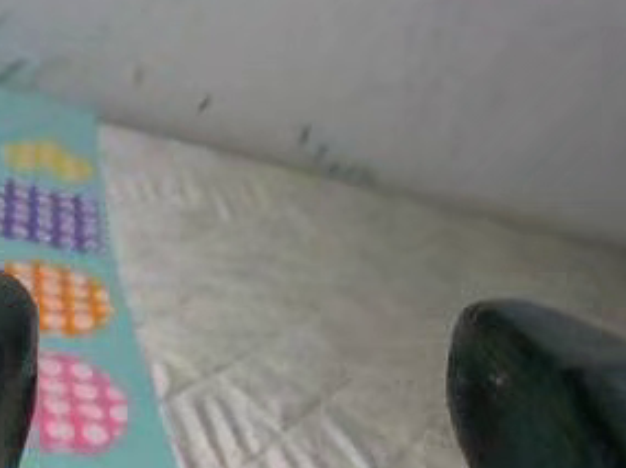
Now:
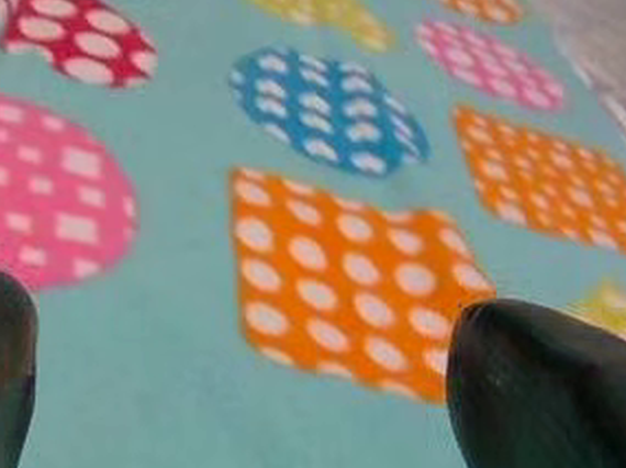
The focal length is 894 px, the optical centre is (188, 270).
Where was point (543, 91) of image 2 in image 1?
[105, 419]
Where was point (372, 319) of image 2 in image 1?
out of view
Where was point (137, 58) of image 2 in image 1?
out of view
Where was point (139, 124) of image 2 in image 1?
out of view
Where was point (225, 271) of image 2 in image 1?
out of view
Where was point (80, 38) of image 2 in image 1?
out of view
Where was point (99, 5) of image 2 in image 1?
out of view
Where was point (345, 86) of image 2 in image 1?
out of view
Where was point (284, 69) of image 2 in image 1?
out of view
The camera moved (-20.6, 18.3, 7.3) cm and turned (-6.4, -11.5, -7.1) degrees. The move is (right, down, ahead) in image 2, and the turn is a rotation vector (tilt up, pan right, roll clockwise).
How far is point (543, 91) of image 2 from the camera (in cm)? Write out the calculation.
Match in image 1: (105, 419)
Lens distortion: small
Corrected for the turn = (105, 419) rotated by (6.4, 11.5, 7.1) degrees = (273, 318)
Parallax in x = 273 − 543 = -270 px
Pixels from centre = 273 − 188 = 85 px
Depth = (focal length × move right − pixels from centre × move ahead) / parallax = (894 × (-20.6) − 85 × 7.3) / (-270) = (-18416.4 − 620.5) / (-270) = -19036.9 / (-270) = 70.5 cm
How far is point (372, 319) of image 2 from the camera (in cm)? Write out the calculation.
Match in image 1: out of view, so can't triangulate
Depth by eye ≈ 40.0 cm
